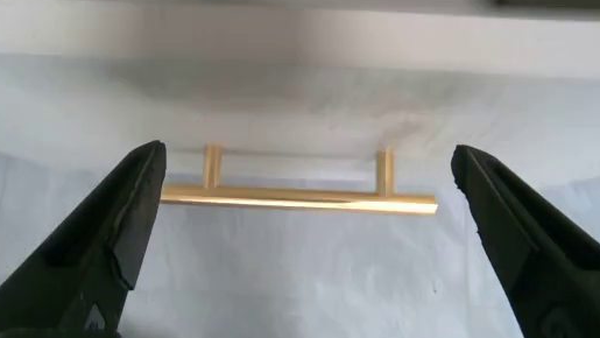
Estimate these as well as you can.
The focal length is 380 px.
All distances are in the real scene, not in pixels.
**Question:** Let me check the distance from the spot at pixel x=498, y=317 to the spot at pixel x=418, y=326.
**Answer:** 58 millimetres.

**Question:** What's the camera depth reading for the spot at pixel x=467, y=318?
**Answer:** 277 millimetres.

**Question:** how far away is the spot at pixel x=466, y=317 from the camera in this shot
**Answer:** 277 millimetres.

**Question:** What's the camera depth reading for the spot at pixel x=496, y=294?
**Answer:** 274 millimetres.

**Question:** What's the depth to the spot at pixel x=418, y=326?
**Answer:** 270 millimetres.

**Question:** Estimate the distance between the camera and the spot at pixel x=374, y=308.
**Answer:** 275 millimetres.

